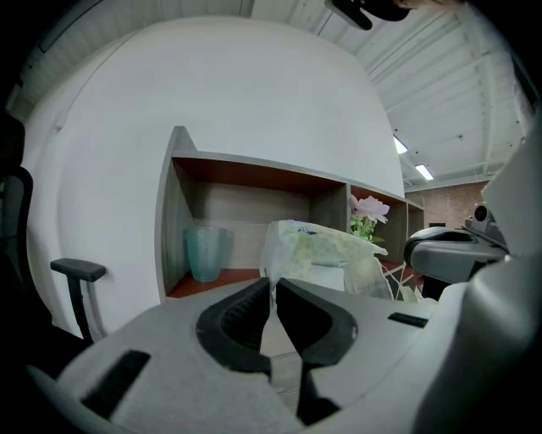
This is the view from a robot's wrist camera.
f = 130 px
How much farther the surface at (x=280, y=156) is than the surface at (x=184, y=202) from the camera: 11.4 centimeters.
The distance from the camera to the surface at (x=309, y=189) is 29.0 centimeters.
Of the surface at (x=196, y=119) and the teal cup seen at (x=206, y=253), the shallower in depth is the teal cup seen at (x=206, y=253).
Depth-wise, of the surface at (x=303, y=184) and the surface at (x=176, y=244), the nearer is the surface at (x=176, y=244).
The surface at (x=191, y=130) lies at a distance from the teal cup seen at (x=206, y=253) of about 30.9 centimeters.
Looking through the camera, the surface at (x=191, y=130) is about 26.6 centimeters away.
